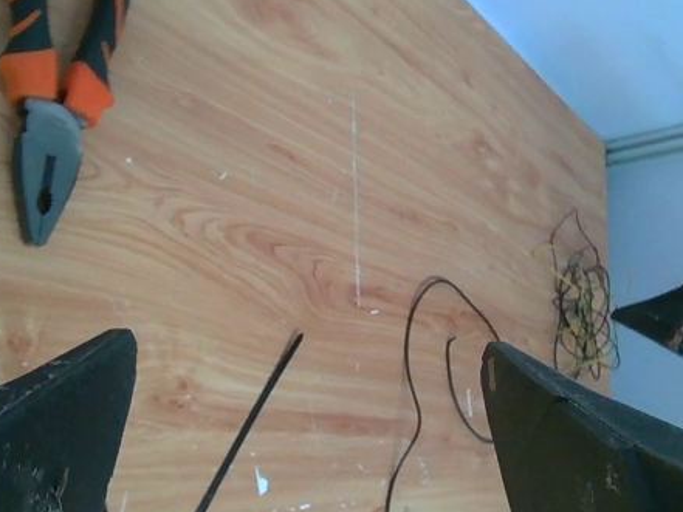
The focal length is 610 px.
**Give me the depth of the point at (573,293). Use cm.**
77.3

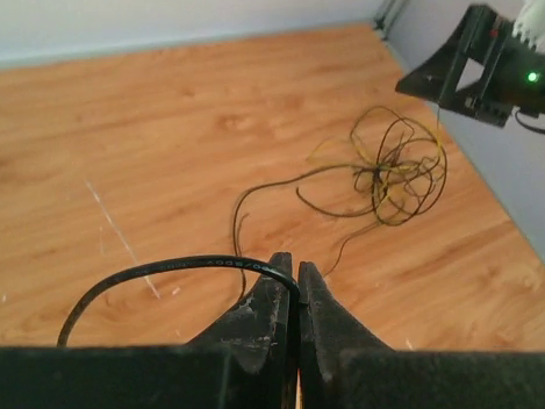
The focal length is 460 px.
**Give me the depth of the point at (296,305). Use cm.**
10.3

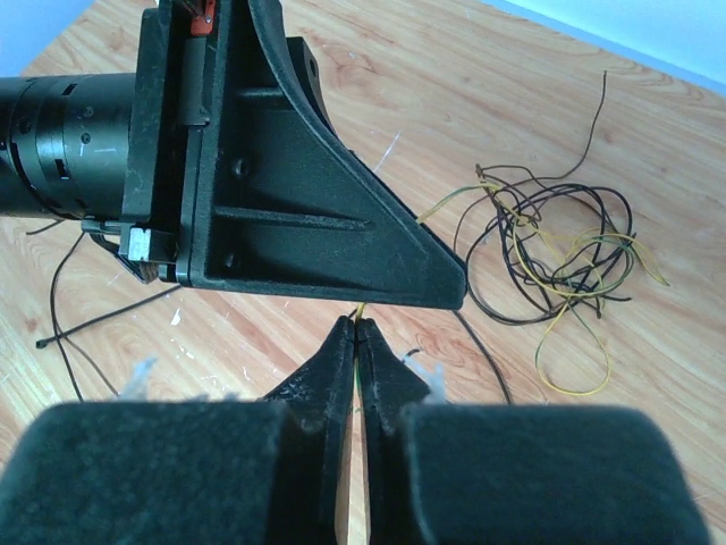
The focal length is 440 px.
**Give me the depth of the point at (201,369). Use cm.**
41.2

